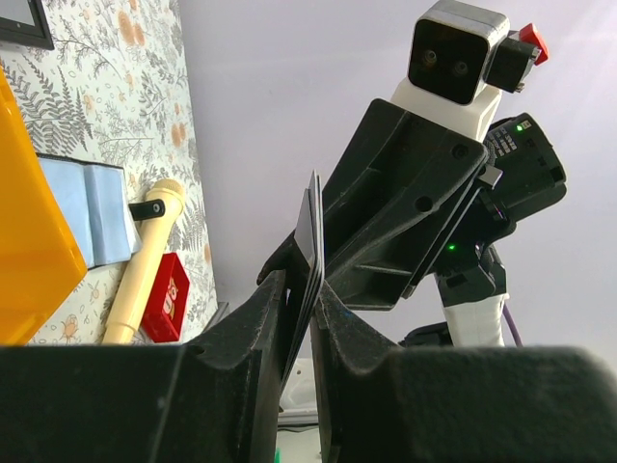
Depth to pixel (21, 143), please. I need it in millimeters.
~185 mm

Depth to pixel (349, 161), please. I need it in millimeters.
~201 mm

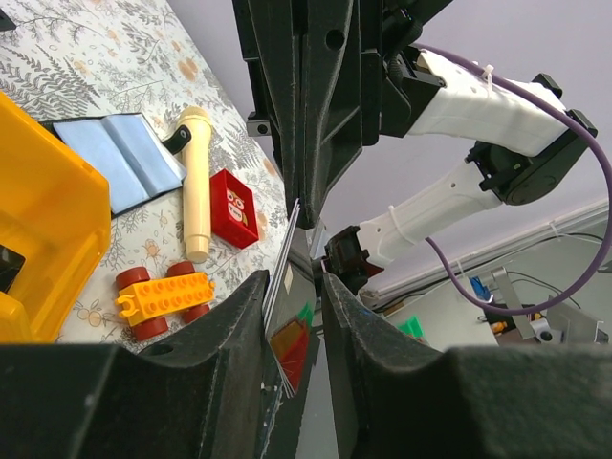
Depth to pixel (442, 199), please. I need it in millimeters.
~500 mm

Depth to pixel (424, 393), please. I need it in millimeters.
~41 mm

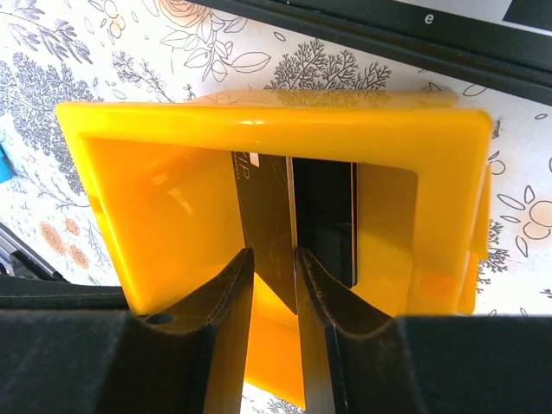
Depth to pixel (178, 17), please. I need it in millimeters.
~161 mm

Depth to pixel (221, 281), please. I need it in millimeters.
~103 mm

